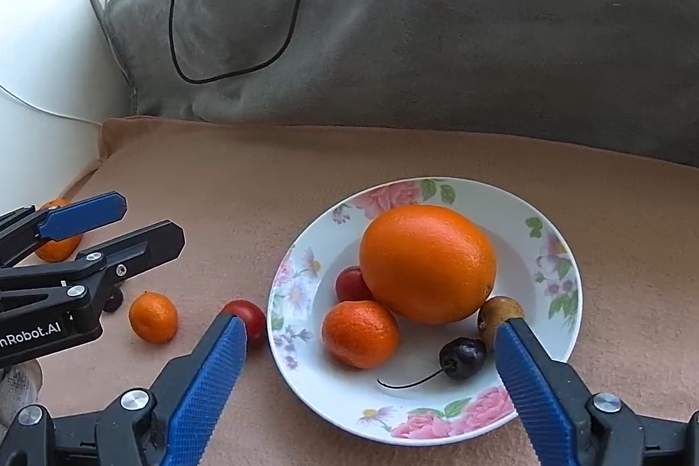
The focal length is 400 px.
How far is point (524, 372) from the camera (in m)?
0.09
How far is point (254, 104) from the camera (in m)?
0.37
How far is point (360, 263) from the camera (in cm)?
21.9
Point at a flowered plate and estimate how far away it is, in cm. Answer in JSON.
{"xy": [536, 267], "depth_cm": 21.8}
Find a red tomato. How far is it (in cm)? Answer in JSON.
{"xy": [255, 320], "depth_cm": 23.2}
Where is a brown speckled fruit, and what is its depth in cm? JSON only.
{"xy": [500, 309], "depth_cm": 19.3}
